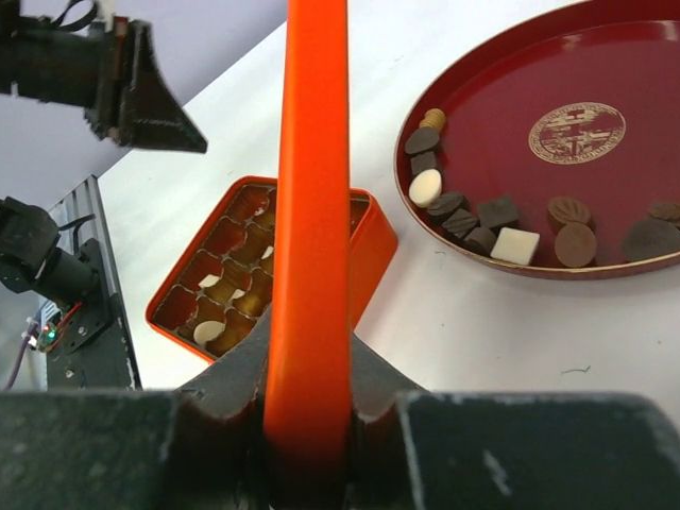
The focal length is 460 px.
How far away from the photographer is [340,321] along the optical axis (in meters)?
0.066

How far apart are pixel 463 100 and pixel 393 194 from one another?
0.413ft

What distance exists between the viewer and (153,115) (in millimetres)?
382

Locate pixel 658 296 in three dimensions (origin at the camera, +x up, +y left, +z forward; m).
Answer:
(-0.026, -0.200, 0.302)

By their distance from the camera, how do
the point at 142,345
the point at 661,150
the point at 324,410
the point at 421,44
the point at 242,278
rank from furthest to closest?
the point at 421,44 → the point at 142,345 → the point at 242,278 → the point at 661,150 → the point at 324,410

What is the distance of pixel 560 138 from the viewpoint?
399 mm

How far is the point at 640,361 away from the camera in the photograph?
0.286 meters

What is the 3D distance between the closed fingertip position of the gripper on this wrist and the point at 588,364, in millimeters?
228

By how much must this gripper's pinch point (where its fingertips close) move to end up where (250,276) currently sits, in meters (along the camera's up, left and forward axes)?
(-0.004, 0.075, 0.289)

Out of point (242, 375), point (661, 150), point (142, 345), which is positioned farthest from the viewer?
point (142, 345)

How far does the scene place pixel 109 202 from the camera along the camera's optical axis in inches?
28.33

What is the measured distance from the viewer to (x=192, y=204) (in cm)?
60.4

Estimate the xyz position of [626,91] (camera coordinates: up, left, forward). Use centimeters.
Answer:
(13.6, -23.8, 39.8)

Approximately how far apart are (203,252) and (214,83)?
464mm

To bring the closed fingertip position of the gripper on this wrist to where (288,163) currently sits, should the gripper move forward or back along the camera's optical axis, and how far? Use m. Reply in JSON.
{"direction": "back", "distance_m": 0.077}

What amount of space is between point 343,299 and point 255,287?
0.374m

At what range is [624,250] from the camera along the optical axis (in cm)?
30.8

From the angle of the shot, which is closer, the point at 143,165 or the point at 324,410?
the point at 324,410

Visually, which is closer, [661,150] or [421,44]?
[661,150]

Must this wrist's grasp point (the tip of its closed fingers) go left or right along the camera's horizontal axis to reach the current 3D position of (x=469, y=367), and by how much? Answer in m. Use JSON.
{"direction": "right", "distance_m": 0.102}

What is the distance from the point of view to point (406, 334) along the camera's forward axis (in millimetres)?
362

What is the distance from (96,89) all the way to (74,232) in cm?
39.0

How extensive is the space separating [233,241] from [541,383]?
299 millimetres

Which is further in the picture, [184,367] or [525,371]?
[184,367]

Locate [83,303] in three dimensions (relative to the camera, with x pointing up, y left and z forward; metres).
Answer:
(-0.063, 0.333, 0.570)

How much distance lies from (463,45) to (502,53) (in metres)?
0.070

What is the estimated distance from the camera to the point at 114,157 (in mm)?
825
